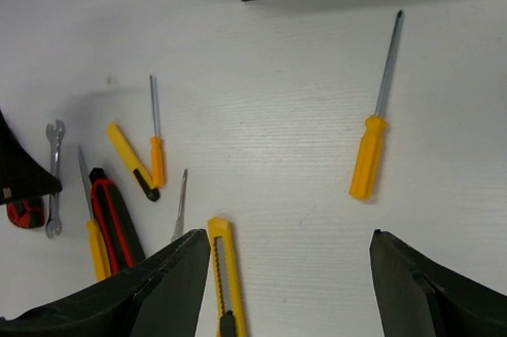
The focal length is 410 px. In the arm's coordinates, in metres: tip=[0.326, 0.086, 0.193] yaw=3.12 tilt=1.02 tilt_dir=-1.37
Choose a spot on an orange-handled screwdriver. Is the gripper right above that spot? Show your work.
Orange-handled screwdriver: at (371, 143)
Going straight down, the gripper lands at: (373, 236)
Gap right in the picture ≈ 0.002 m
Gap up in the picture ≈ 0.074 m
Picture right, in the arm's axes = (cos(yaw), sin(yaw)) = (cos(3.12), sin(3.12)) = (-1.000, 0.022)
Picture up, in the arm's axes = (-sin(yaw), cos(yaw)) = (-0.022, -1.000)
Move = gap right · picture right + gap up · picture up = 0.002 · (-1.000, 0.022) + 0.074 · (-0.022, -1.000) = (-0.004, -0.074) m
Goal = tip + move = (0.326, 0.086) + (-0.004, -0.074) = (0.322, 0.012) m
Length of the move = √((-0.004)² + (-0.074)²) = 0.074 m
Lined up (within 0.02 m)? 0.074 ≥ 0.02, so no
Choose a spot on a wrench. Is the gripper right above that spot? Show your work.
Wrench: at (55, 133)
Going straight down, the gripper lands at: (373, 236)
Gap right in the picture ≈ -0.362 m
Gap up in the picture ≈ 0.119 m
Picture right, in the arm's axes = (cos(yaw), sin(yaw)) = (cos(3.12), sin(3.12)) = (-1.000, 0.022)
Picture up, in the arm's axes = (-sin(yaw), cos(yaw)) = (-0.022, -1.000)
Move = gap right · picture right + gap up · picture up = -0.362 · (-1.000, 0.022) + 0.119 · (-0.022, -1.000) = (0.359, -0.127) m
Goal = tip + move = (0.326, 0.086) + (0.359, -0.127) = (0.685, -0.041) m
Length of the move = √(0.359² + (-0.127)²) = 0.381 m
Lined up (within 0.02 m)? 0.381 ≥ 0.02, so no
